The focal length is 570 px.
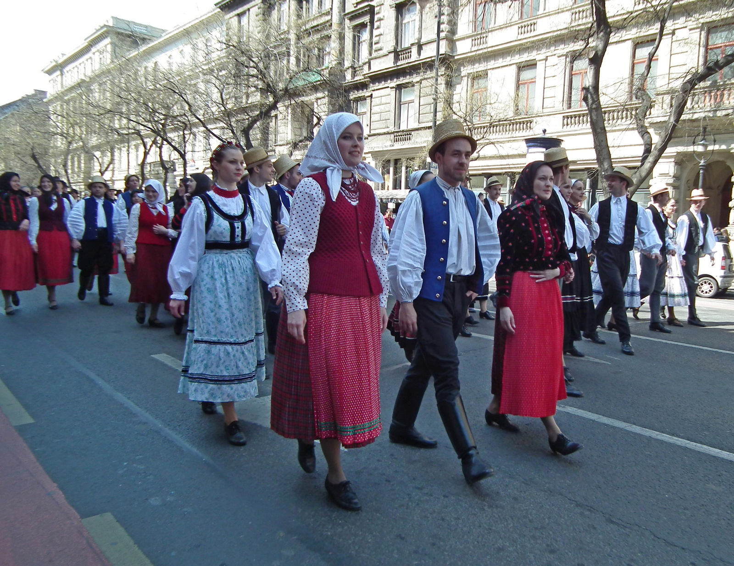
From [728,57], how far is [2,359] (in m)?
14.5

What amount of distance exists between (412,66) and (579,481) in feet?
86.4

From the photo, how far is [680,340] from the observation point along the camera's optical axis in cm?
771

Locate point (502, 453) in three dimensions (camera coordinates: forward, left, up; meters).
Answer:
(3.73, -0.88, -1.11)

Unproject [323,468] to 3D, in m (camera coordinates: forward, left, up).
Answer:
(3.47, 0.26, -1.12)

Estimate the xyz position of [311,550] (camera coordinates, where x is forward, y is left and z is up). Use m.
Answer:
(2.59, 0.25, -1.21)

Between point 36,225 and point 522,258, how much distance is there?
767cm

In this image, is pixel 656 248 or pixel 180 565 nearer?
pixel 180 565

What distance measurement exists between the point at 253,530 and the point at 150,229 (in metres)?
5.88

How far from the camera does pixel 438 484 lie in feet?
10.7

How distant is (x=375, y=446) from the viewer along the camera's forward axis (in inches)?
150

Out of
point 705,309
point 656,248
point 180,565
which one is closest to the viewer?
point 180,565

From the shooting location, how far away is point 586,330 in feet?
23.6

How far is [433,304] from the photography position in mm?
3295

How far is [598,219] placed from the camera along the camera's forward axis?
7281 mm

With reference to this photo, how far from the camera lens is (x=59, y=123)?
3806cm

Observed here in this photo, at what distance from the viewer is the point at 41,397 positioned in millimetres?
4633

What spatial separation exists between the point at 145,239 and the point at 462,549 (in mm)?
6435

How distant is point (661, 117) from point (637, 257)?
1195 centimetres

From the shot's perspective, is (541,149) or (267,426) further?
(541,149)

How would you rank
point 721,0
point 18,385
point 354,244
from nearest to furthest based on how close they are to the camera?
point 354,244
point 18,385
point 721,0

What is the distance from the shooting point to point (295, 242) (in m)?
2.84
